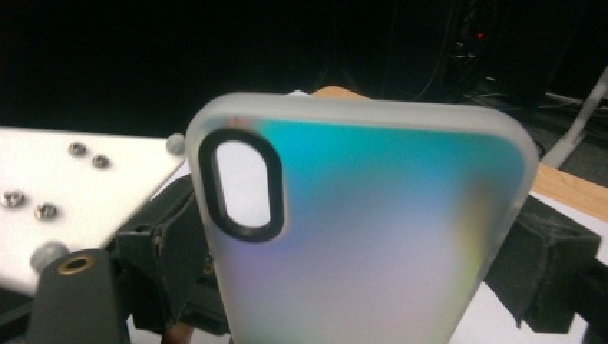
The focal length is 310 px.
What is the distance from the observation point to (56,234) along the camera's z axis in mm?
69

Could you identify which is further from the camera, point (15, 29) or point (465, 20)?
point (465, 20)

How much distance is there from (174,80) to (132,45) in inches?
6.50

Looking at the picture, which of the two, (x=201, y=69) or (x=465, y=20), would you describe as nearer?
(x=201, y=69)

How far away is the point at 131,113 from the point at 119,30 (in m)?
0.230

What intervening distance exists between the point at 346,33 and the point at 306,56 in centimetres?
21.4

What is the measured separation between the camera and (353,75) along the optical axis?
1575 millimetres

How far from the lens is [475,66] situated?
1742mm

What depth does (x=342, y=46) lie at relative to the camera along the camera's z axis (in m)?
1.493

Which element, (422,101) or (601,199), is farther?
(422,101)

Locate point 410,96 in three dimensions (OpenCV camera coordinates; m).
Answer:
(0.522, -0.363, 1.513)

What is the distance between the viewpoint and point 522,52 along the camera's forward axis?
1508 millimetres

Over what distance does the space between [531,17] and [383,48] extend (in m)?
0.697

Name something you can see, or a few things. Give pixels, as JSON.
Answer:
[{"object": "case", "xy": [373, 230]}]

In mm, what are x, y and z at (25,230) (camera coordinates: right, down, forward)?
(-60, 13, 67)

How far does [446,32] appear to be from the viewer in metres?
1.269

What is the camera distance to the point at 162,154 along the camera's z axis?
0.101m

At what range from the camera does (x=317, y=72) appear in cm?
156.0
